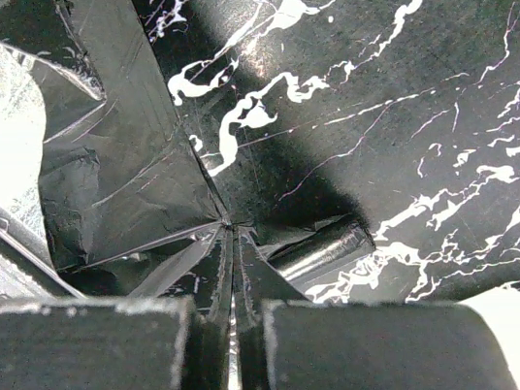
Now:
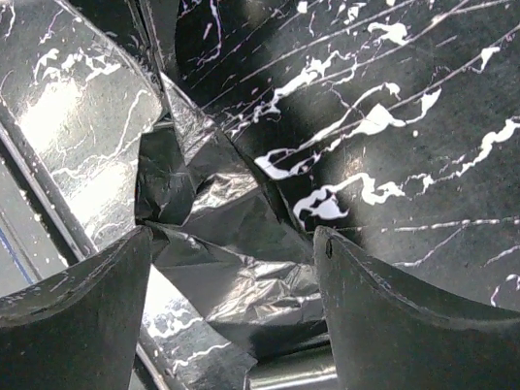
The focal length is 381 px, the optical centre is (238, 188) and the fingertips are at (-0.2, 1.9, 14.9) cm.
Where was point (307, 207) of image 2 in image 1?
[234, 119]
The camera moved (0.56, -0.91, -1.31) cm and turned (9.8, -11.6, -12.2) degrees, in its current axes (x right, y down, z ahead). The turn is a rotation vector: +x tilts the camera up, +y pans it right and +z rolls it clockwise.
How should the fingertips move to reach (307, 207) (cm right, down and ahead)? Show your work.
Same point in image 1: (234, 119)
Lens distortion: small
Without the rotation = (234, 119) rotated by (-9.8, 11.6, 12.2) degrees = (319, 193)
Shift in y = 193 - 207 = -14 px
Pixels from centre = 193 - 188 = 5 px
Depth = (focal length * move down - pixels from centre * move ahead) / shift = (381 * (-0.91) - 5 * (-1.31)) / (-14) = (-346.71 - (-6.55)) / (-14) = -340.16 / (-14) = 24.3 cm
Right of the camera = (x - centre x) * depth / focal length = (307 - 238) * 24.3 / 381 = 4.4 cm
Down from the camera = (y - centre y) * depth / focal length = (207 - 188) * 24.3 / 381 = 1.2 cm
From the fingertips = (right, down, depth) - fingertips = (4.4, 1.2, 24.3) - (-0.2, 1.9, 14.9) = (4.6, -0.7, 9.4) cm
Is that point where the fingertips would close? no
